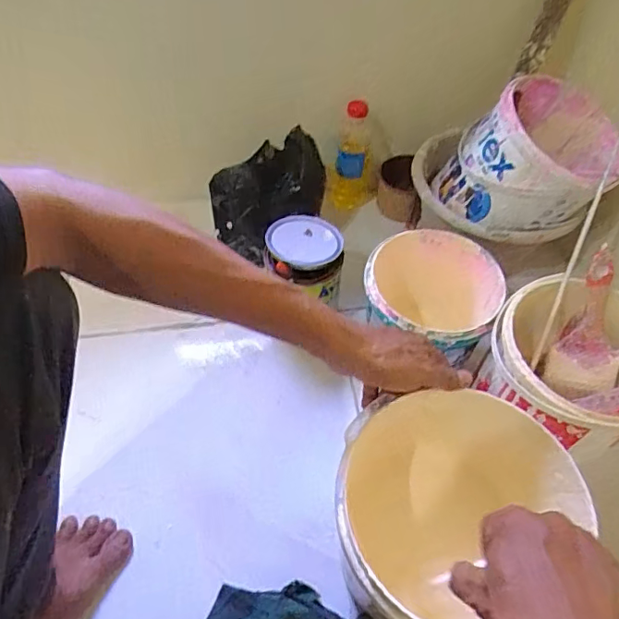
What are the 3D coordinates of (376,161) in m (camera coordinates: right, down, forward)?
(0.113, -0.249, 0.873)

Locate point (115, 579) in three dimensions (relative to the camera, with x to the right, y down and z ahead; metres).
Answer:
(-0.206, 0.286, 0.551)

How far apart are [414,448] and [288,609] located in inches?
8.18

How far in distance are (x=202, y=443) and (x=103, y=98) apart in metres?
0.467

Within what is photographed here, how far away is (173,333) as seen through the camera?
2.447 ft

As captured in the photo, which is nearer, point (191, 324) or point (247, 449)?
point (247, 449)

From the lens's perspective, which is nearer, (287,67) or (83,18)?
(83,18)

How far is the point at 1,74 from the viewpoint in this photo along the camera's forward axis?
66.3 cm

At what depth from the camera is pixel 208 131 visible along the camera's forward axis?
29.90 inches

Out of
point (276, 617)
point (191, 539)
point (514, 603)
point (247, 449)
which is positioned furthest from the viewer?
point (247, 449)

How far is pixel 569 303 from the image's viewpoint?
618 millimetres

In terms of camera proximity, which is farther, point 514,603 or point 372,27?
point 372,27

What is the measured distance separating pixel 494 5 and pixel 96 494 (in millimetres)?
778

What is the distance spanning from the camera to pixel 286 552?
1.918 feet

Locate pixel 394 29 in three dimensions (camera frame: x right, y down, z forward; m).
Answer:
(0.105, -0.345, 0.640)

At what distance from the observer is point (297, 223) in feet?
2.301

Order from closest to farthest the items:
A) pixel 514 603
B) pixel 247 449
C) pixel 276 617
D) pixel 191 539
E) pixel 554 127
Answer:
1. pixel 514 603
2. pixel 276 617
3. pixel 191 539
4. pixel 247 449
5. pixel 554 127

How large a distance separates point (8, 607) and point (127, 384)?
340 mm

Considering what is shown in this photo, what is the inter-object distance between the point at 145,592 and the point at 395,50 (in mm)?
712

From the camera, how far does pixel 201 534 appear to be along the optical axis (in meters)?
0.591

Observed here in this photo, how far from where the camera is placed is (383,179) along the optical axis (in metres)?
0.908

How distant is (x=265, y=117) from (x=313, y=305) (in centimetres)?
42.5

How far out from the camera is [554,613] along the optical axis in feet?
0.925
